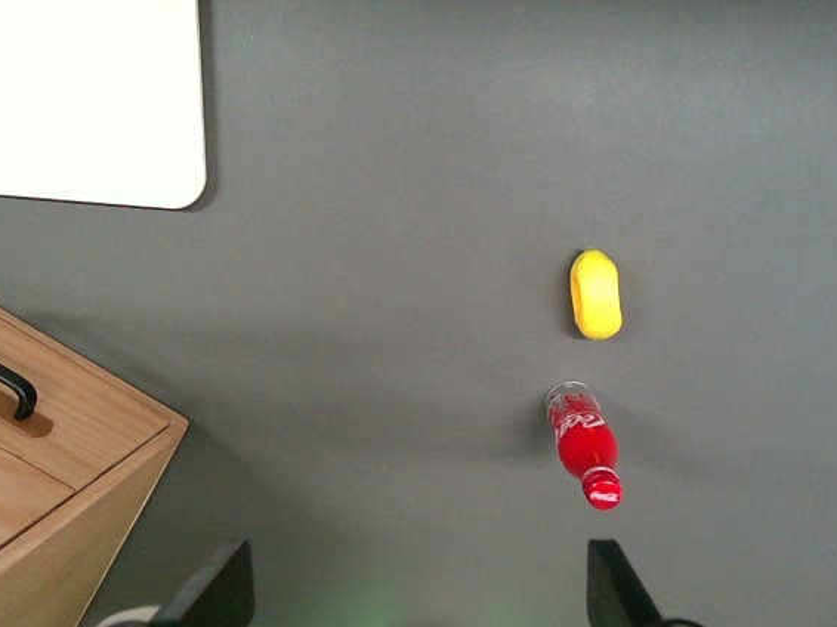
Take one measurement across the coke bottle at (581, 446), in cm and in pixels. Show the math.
True size ~ 4.8 cm
Opposite edges: (560, 454), (613, 436)
Apparent size = sqrt((613 - 560)**2 + (454 - 436)**2) = 56 px
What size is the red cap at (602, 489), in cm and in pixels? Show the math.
True size ~ 3.1 cm
Opposite edges: (602, 468), (602, 509)
Apparent size = 509 - 468 = 41 px
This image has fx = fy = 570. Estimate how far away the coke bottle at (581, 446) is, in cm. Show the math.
Depth = focal length * true size / apparent size = 570 * 4.8 / 56 = 48.9 cm
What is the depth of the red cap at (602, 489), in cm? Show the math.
Depth = focal length * true size / apparent size = 570 * 3.1 / 41 = 43.1 cm
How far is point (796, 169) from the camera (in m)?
0.53
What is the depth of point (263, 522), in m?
0.66
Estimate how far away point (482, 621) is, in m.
0.69
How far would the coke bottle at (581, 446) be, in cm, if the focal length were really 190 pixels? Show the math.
Depth = focal length * true size / apparent size = 190 * 4.8 / 56 = 16.3 cm
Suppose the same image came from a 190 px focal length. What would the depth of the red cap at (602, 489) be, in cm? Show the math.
Depth = focal length * true size / apparent size = 190 * 3.1 / 41 = 14.4 cm
